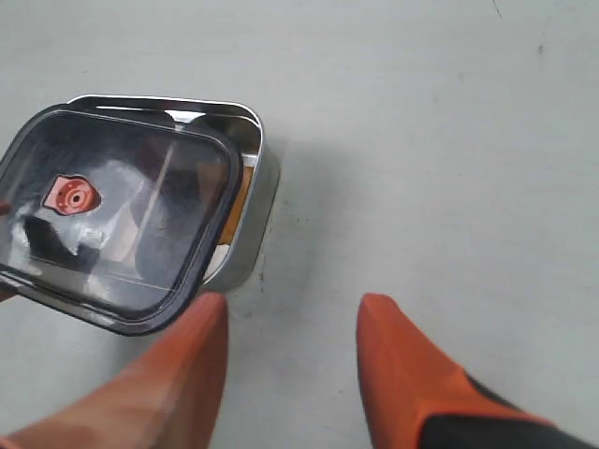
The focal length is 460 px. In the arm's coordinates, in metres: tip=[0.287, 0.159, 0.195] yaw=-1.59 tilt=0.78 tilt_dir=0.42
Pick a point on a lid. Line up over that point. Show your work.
Lid: at (119, 196)
Going straight down, the gripper lands at: (411, 353)
Offset right in the image ≈ -0.159 m
Offset up in the image ≈ 0.089 m
Image right, in the arm's axes = (cos(yaw), sin(yaw)) = (cos(-1.59), sin(-1.59)) = (-0.019, -1.000)
Image up, in the arm's axes = (-sin(yaw), cos(yaw)) = (1.000, -0.019)
Move = offset right * image right + offset up * image up = -0.159 * (-0.019, -1.000) + 0.089 * (1.000, -0.019) = (0.092, 0.157) m
New position = tip + move = (0.287, 0.159) + (0.092, 0.157) = (0.379, 0.316) m
Distance to move = sqrt(0.092^2 + 0.157^2) = 0.182 m
Lined up before the move (within 0.02 m)? 0.182 >= 0.02, so no
